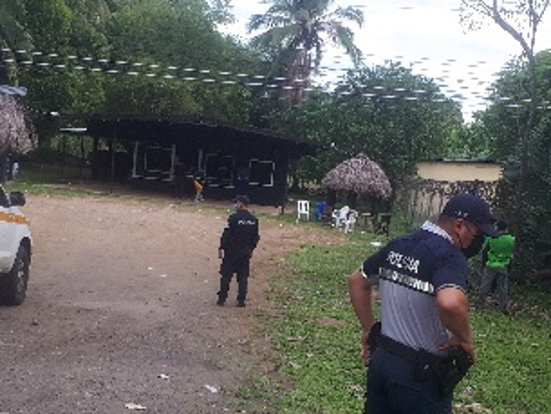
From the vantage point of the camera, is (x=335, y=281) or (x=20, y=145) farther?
(x=20, y=145)

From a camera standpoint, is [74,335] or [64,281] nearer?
[74,335]

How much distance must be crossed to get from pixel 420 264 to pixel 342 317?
931cm

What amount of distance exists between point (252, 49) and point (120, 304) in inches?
1636

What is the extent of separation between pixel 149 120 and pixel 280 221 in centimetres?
718

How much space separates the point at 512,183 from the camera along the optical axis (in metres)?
19.4

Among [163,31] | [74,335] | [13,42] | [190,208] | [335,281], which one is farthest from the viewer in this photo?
[163,31]

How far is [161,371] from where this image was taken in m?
8.97

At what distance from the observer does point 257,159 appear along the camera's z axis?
4138 centimetres

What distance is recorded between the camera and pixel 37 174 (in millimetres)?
48025

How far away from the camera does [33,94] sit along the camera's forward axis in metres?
45.0

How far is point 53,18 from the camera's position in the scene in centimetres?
4493

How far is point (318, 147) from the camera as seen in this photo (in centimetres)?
4187

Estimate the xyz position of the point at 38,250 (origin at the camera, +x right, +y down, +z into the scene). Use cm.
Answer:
(-466, 86, 1955)

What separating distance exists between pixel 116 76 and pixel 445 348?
44744 millimetres

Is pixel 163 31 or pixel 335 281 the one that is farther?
pixel 163 31

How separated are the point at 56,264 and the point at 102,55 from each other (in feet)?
105

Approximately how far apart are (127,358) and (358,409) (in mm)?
2489

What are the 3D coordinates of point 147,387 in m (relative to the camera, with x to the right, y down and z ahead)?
(-1.07, 1.51, 8.21)

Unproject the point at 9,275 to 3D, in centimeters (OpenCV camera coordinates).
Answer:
(-330, 85, 1230)

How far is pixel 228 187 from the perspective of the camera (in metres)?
41.6

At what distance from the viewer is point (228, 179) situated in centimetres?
4157

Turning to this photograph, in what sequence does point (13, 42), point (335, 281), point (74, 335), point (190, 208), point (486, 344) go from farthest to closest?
point (13, 42)
point (190, 208)
point (335, 281)
point (486, 344)
point (74, 335)
